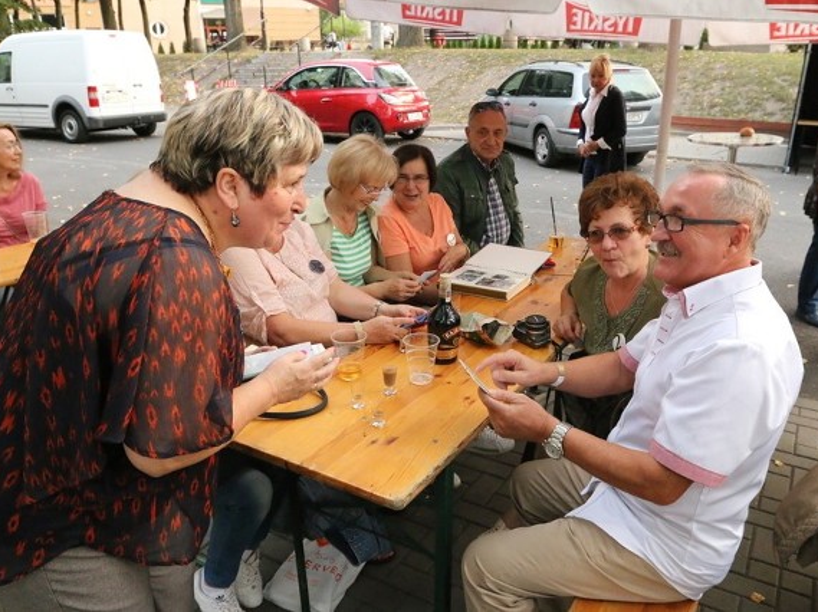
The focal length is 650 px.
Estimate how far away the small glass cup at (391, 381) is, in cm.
222.3
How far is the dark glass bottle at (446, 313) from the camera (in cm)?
249.8
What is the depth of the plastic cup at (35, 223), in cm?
410.2
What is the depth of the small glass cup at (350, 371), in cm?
231.2
